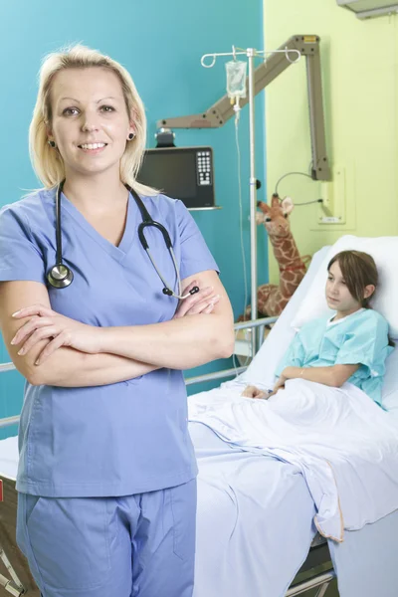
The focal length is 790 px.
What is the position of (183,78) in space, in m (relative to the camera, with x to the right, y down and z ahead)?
(-0.08, -1.08, 3.85)

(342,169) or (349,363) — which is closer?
(349,363)

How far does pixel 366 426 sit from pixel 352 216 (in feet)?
4.84

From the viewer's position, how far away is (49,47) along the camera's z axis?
3363 mm

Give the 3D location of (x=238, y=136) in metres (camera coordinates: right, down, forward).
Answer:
(0.20, -0.83, 4.05)

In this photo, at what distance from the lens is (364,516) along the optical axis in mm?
2217

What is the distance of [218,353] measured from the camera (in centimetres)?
150

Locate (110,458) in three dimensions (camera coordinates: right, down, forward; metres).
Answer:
(-0.15, 0.28, 1.37)

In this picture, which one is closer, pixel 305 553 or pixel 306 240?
pixel 305 553

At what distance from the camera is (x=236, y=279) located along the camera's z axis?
4.14 metres

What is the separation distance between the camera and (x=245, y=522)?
2.00 metres

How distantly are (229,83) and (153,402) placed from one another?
244cm

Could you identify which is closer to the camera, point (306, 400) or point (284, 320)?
point (306, 400)

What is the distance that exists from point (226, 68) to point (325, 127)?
1.94ft

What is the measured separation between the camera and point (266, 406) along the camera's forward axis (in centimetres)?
253

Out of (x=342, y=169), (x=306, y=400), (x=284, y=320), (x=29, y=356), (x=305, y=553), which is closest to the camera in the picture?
(x=29, y=356)

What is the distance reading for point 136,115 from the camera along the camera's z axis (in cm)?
159

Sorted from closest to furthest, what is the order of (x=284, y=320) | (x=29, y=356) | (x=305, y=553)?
(x=29, y=356), (x=305, y=553), (x=284, y=320)

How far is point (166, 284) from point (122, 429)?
11.0 inches

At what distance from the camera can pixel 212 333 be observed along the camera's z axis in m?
1.48

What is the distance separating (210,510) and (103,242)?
820 mm

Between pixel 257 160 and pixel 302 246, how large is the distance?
55 cm

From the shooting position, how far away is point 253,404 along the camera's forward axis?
256cm
